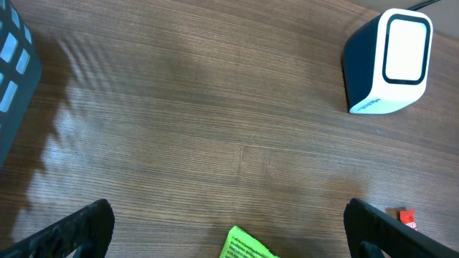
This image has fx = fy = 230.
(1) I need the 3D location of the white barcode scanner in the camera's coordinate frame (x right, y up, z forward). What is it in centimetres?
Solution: [19.6, 9.5, 29.0]
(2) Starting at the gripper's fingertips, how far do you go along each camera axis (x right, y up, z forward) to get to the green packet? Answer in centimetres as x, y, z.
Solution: [1.5, -9.9, 16.6]
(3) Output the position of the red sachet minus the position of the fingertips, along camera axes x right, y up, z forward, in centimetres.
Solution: [25.6, -8.9, 23.7]
